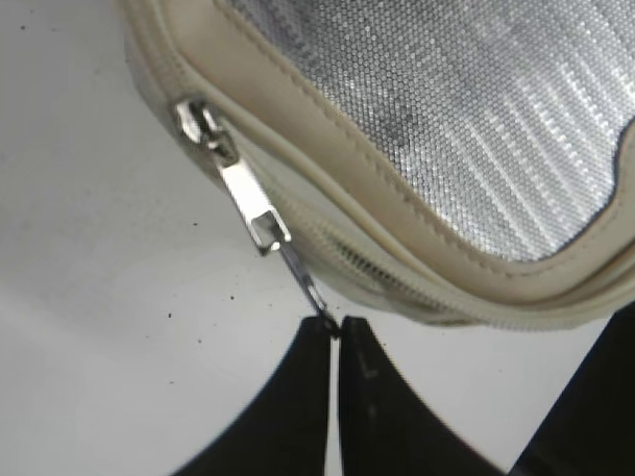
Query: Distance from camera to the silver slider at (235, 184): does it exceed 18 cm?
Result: No
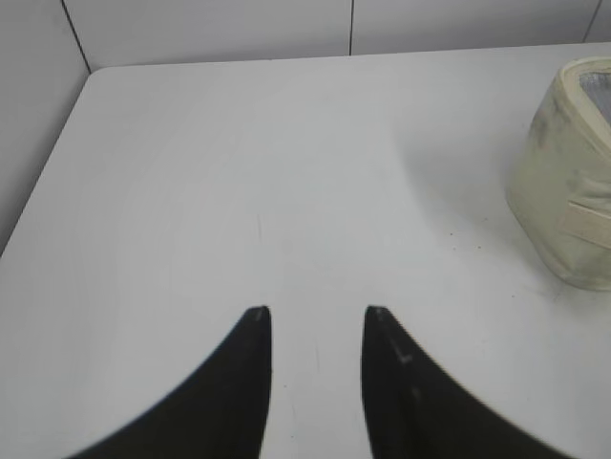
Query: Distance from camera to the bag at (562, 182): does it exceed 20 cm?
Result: Yes
